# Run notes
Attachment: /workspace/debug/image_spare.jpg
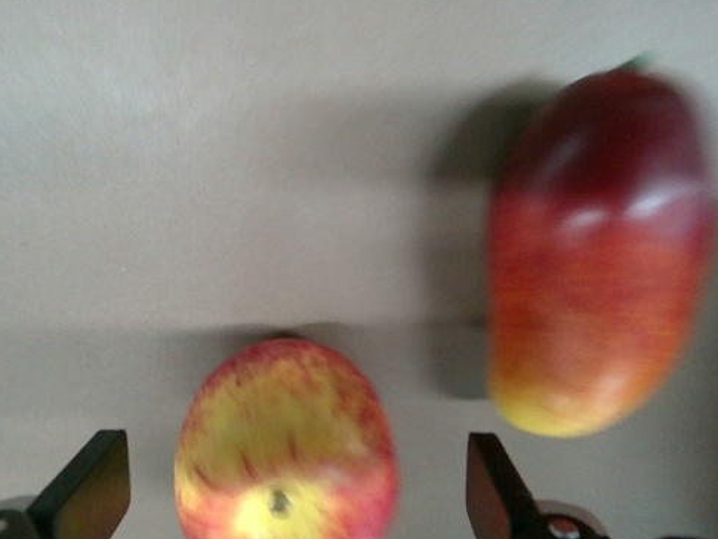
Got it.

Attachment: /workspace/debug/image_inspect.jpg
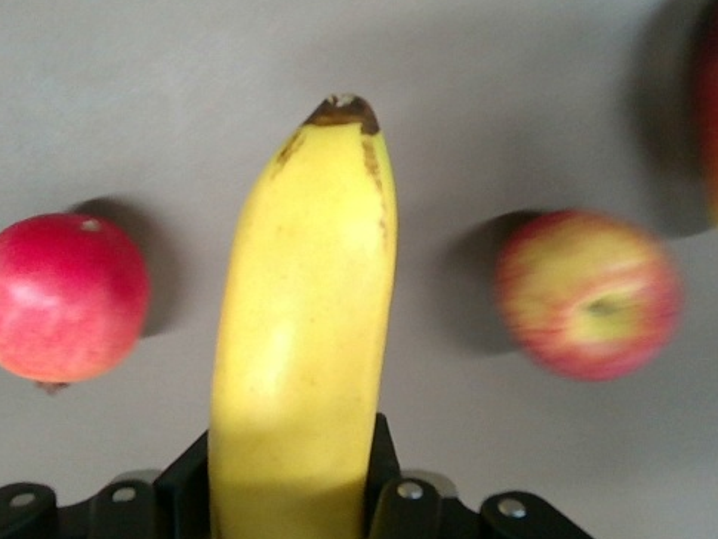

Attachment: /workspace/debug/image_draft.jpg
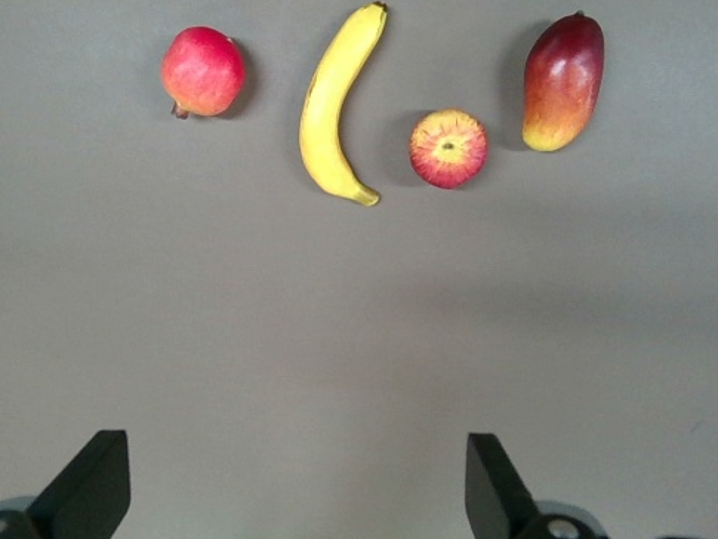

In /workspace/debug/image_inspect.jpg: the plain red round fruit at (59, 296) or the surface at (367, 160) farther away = The plain red round fruit at (59, 296)
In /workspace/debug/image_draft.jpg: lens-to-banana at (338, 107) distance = 54 centimetres
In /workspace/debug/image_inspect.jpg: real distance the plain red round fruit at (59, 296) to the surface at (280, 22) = 16 centimetres
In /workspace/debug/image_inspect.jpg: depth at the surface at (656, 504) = 36 centimetres
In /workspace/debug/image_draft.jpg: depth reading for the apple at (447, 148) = 51 centimetres
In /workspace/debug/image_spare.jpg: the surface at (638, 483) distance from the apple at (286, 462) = 17 centimetres
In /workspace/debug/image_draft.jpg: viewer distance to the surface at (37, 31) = 56 centimetres
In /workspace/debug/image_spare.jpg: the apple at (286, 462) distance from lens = 16 centimetres
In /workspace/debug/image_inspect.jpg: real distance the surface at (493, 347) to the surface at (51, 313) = 22 centimetres
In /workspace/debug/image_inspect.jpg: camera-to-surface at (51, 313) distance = 24 centimetres
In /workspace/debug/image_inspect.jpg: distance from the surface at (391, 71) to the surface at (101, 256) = 16 centimetres
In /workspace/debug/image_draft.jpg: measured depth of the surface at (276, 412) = 66 centimetres
